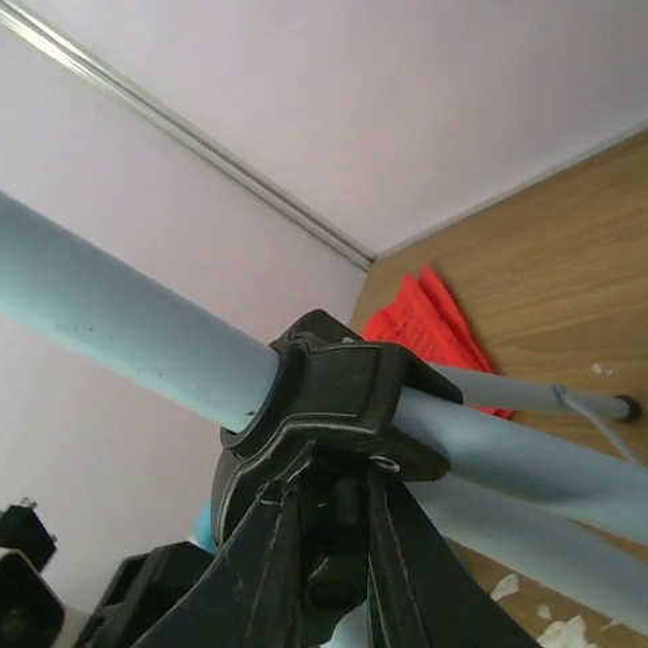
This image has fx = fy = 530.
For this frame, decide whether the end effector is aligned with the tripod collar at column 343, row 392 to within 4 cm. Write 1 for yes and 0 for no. 1
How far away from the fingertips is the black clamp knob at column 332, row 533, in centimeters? 0.9
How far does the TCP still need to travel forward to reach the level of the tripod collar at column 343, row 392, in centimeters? 0.6
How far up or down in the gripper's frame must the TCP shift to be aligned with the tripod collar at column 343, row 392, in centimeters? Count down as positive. -2.1
